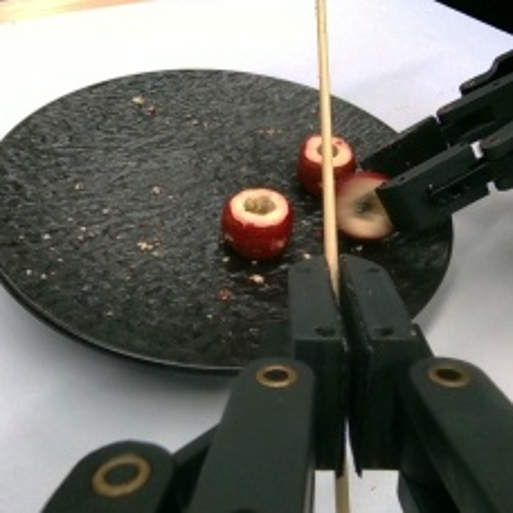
> relative to the round black textured plate near (113,174), is the red fruit slice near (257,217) left or right in the picture?
right
> From what you can see, is the red fruit slice too wide to fit between fingers opened to 60 mm? Write 1 for yes and 0 for no.
0
